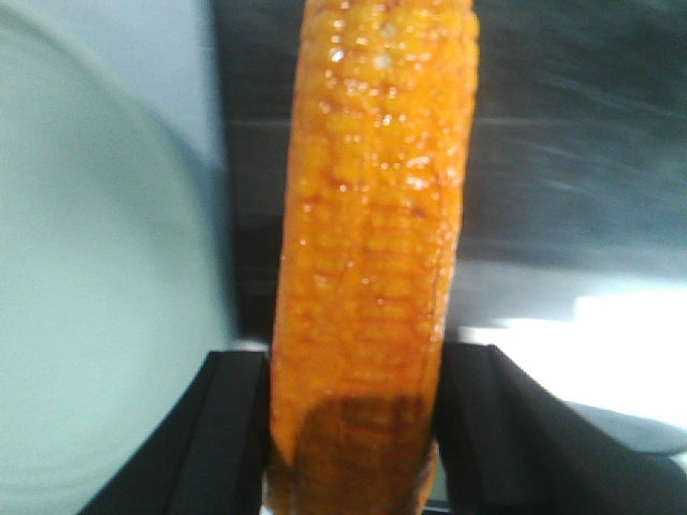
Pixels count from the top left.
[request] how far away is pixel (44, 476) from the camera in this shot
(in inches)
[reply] 7.8 inches.
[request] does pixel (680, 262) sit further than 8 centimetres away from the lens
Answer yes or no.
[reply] Yes.
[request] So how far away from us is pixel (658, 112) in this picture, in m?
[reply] 0.132 metres.
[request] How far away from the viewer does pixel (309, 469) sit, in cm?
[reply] 10.0 centimetres.
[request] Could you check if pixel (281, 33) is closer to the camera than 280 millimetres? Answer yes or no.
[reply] Yes.
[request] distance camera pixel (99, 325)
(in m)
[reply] 0.193 metres.
